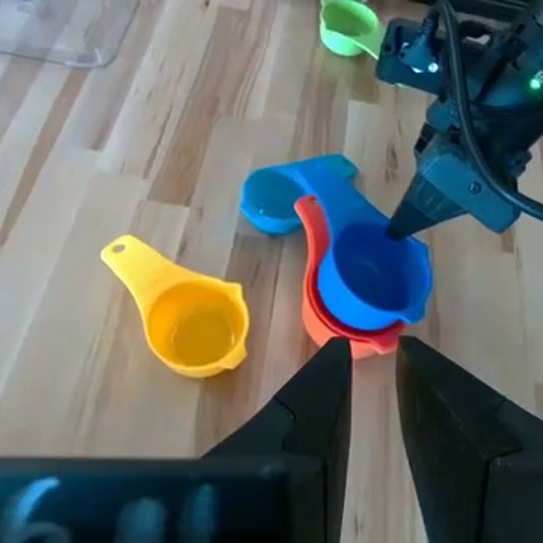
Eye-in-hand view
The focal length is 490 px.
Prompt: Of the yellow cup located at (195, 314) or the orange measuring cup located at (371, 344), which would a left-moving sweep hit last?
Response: the yellow cup

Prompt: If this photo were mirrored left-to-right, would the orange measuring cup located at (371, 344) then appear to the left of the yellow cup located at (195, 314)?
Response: yes

